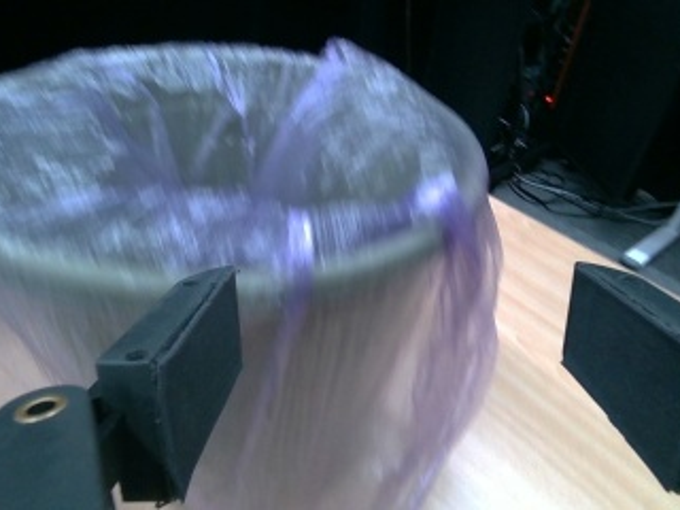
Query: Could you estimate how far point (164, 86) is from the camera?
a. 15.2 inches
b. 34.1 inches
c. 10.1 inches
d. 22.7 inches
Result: c
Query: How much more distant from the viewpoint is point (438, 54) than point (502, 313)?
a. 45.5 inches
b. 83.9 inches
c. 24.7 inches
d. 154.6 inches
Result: a
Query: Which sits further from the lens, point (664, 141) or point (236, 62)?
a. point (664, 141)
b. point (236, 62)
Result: a
